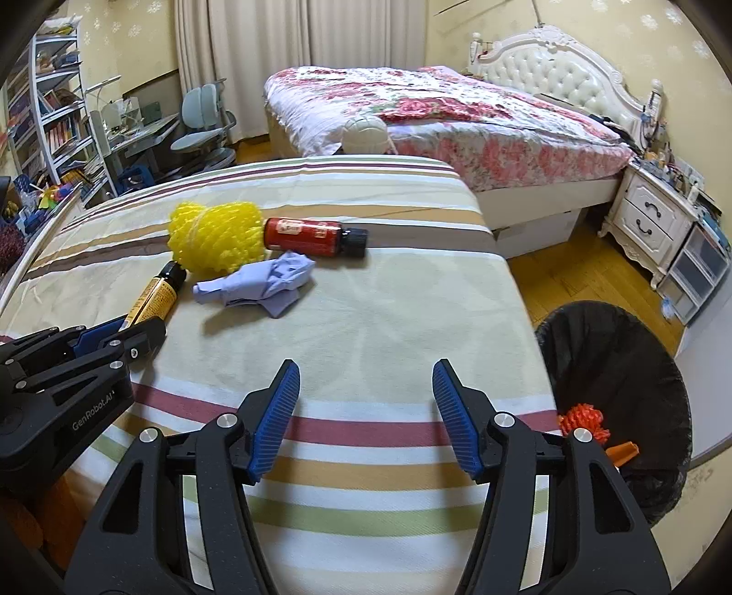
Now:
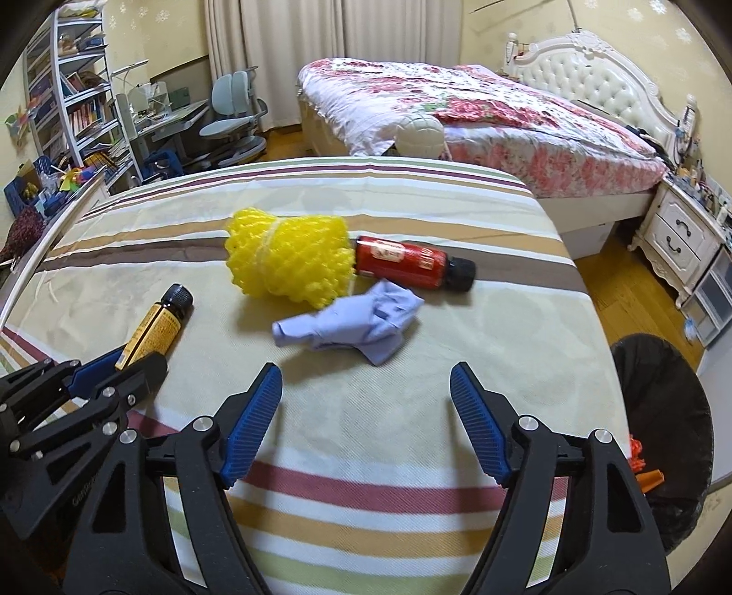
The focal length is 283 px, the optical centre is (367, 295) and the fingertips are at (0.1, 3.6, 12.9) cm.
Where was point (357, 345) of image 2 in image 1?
[259, 300]
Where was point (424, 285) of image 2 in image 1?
[322, 252]
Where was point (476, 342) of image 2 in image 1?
[365, 296]
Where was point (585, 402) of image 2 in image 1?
[488, 351]
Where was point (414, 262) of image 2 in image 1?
[311, 233]
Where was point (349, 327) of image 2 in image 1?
[249, 285]
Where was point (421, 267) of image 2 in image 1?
[316, 237]
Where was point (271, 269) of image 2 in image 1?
[198, 244]
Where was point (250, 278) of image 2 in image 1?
[185, 254]
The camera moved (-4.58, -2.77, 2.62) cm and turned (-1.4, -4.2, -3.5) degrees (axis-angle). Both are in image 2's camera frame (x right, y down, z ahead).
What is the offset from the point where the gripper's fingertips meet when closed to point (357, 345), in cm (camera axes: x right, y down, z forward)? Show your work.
In image 1: (259, 300)
Lens distortion: too large to triangulate
Depth by eye ≈ 13.4 cm
Right of the camera = (x - centre x) * depth / focal length = (357 - 367) * 13.4 / 283 = -0.5 cm
Down from the camera = (y - centre y) * depth / focal length = (345 - 295) * 13.4 / 283 = 2.4 cm
From the fingertips = (right, down, depth) - fingertips = (-0.5, 2.4, 13.4) - (0.1, 3.6, 12.9) = (-0.6, -1.2, 0.5) cm
Between the fingers? maybe
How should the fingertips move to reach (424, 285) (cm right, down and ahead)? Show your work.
In image 1: (322, 252)
Lens distortion: small
With the camera's turn undone = (322, 252) rotated by (1.4, 4.2, 3.5) degrees = (346, 243)
Disparity in x = 346 - 424 = -78 px
Pixels from centre = 346 - 367 = -21 px
Depth = (focal length * move right - pixels from centre * move ahead) / disparity = (283 * (-4.58) - (-21) * 2.62) / (-78) = (-1296.14 - (-55.02)) / (-78) = -1241.12 / (-78) = 15.9 cm
Right of the camera = (x - centre x) * depth / focal length = (424 - 367) * 15.9 / 283 = 3.2 cm
Down from the camera = (y - centre y) * depth / focal length = (285 - 295) * 15.9 / 283 = -0.6 cm
From the fingertips = (right, down, depth) - fingertips = (3.2, -0.6, 15.9) - (0.1, 3.6, 12.9) = (3.1, -4.2, 3.0) cm
Between the fingers? no
